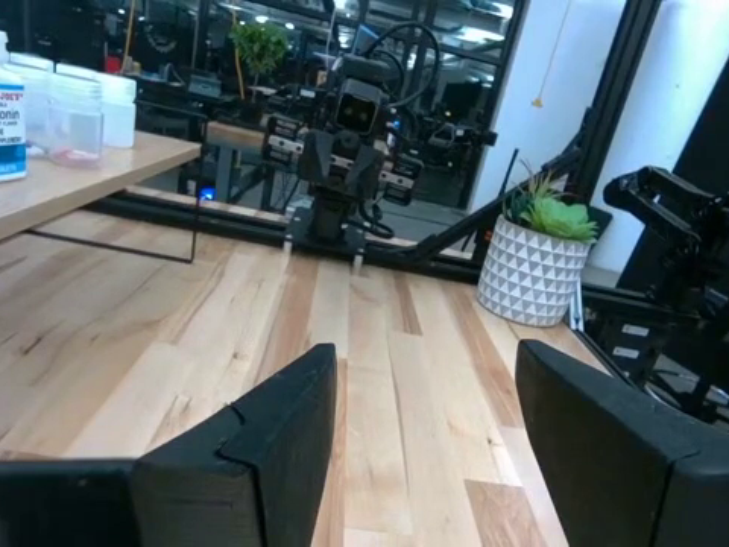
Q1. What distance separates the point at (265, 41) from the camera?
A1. 2592 mm

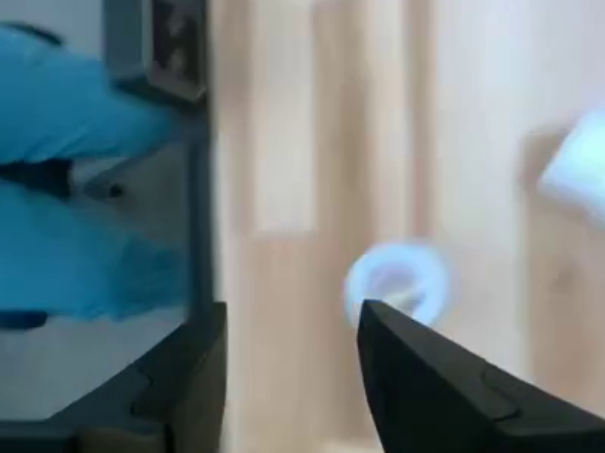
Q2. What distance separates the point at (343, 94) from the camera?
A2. 237 mm

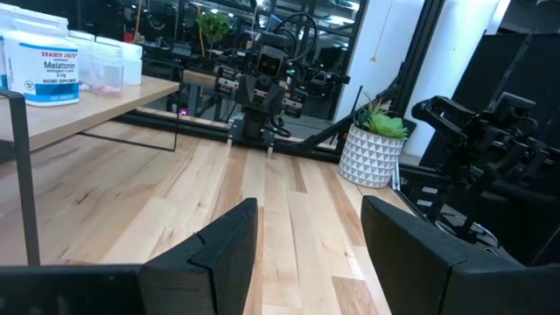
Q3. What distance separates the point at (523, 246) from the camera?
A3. 1401 mm

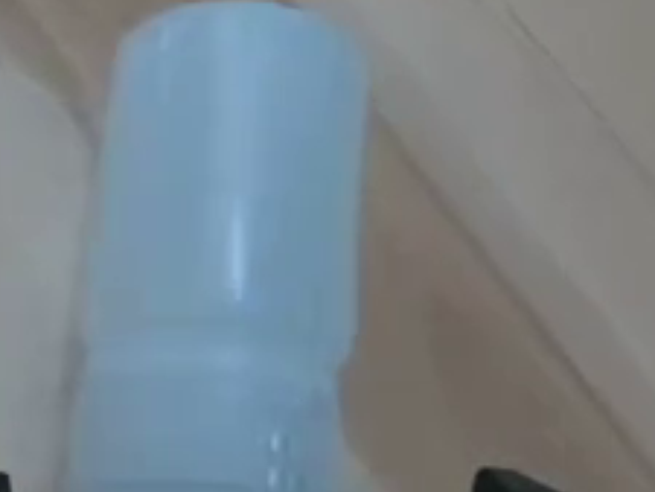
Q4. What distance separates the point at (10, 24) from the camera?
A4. 141 mm

